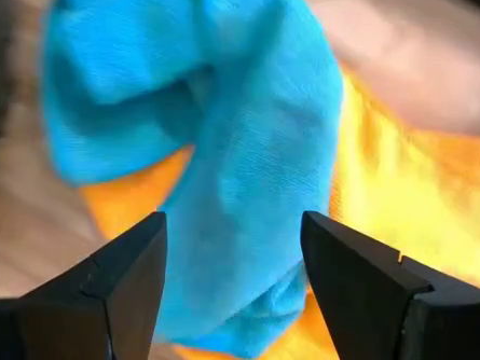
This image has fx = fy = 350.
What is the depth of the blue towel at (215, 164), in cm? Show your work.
Physical size ~ 14.8 cm
Edge pixels: (55, 164), (332, 164)
Size in the image = 332 - 55 = 277 px
Depth = focal length * physical size / size in the image = 350 * 14.8 / 277 = 18.7 cm
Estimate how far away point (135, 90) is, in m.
0.18
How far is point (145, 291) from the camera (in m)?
0.08
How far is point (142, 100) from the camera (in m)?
0.20
